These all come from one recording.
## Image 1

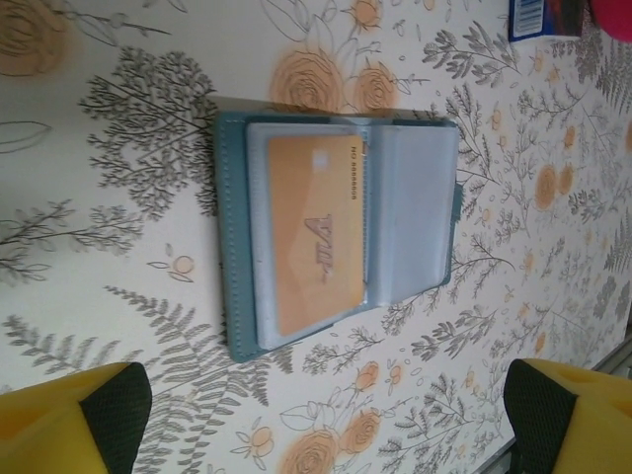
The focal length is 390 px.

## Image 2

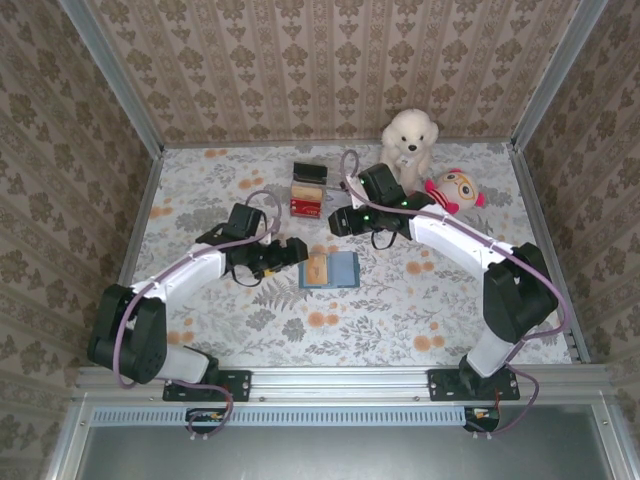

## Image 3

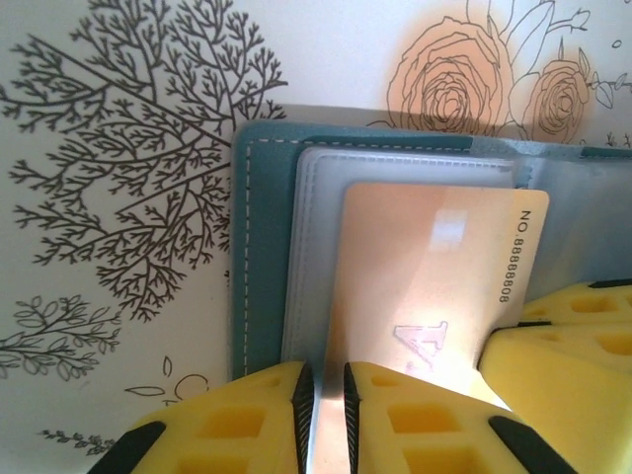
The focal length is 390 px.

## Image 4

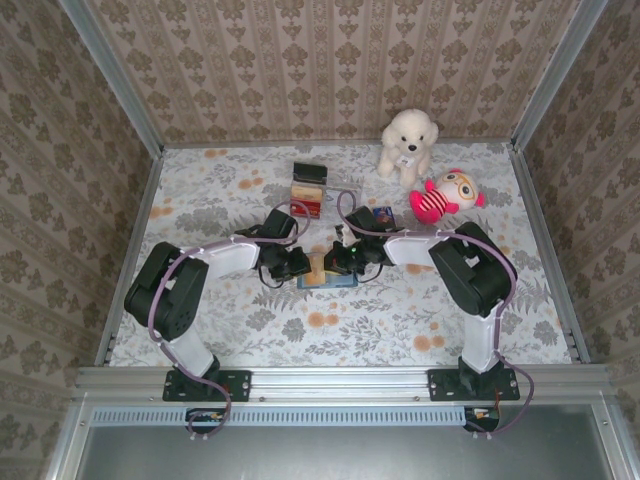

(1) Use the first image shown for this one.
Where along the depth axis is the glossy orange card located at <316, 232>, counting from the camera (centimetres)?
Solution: From the lens, the glossy orange card located at <316, 232> is about 17.3 cm away.
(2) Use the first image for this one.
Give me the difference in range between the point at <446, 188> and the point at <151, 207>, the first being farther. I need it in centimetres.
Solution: The depth of the point at <446, 188> exceeds that of the point at <151, 207> by 8.3 cm.
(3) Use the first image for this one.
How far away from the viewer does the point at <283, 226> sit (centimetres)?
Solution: The range from the camera to the point at <283, 226> is 16.2 cm.
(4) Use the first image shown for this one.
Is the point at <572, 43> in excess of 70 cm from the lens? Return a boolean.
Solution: false
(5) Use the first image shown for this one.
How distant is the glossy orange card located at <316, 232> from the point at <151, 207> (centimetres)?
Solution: distance from the point at <151, 207> to the glossy orange card located at <316, 232> is roughly 6.9 cm
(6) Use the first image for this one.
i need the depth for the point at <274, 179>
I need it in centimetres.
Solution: The point at <274, 179> is at a depth of 15.4 cm.
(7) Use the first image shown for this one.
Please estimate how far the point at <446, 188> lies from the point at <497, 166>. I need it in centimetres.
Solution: As the crow flies, the point at <446, 188> to the point at <497, 166> is 8.3 cm.
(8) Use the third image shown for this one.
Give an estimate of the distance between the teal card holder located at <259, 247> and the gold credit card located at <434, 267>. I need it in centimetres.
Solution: The distance from the teal card holder located at <259, 247> to the gold credit card located at <434, 267> is 4.2 cm.
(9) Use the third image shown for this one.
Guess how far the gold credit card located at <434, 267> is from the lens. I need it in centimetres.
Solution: The distance between the camera and the gold credit card located at <434, 267> comes out to 9.1 cm.
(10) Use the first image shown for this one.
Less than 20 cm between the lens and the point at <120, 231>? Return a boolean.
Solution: true
